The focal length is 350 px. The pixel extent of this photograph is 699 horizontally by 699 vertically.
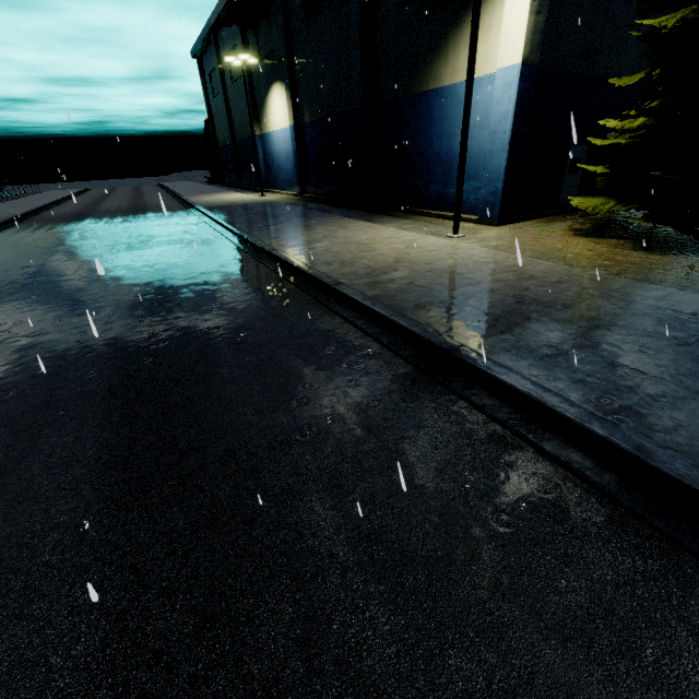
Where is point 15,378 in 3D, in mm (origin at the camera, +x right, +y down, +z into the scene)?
(-5318, 461, 5570)

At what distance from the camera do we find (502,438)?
390 cm

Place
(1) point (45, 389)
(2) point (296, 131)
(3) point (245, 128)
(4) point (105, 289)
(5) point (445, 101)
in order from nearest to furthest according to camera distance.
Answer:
(1) point (45, 389)
(4) point (105, 289)
(5) point (445, 101)
(2) point (296, 131)
(3) point (245, 128)

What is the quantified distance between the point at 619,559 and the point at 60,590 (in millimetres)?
4338

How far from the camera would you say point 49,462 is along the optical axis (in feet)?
12.8

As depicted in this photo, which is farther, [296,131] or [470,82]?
[296,131]

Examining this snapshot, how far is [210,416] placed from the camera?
4.49m

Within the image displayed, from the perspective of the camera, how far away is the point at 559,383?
430 cm

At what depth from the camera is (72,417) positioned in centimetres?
461

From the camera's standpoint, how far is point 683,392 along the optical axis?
13.2ft

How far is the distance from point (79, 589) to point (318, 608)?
1.88 metres

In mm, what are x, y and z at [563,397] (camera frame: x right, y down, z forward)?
(2465, 549, 4035)

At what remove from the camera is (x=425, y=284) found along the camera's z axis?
781cm

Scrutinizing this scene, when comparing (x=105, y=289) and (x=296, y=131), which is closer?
(x=105, y=289)

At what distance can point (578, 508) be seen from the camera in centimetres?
311

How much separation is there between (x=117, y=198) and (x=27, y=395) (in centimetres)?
4457

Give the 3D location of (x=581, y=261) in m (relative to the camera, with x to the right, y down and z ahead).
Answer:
(6.16, -2.33, 9.27)

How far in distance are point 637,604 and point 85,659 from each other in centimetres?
377

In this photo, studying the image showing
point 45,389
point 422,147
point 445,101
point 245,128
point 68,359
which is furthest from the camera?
point 245,128

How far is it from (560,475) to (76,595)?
168 inches

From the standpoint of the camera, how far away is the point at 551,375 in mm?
4473

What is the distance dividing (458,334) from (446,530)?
3.28m
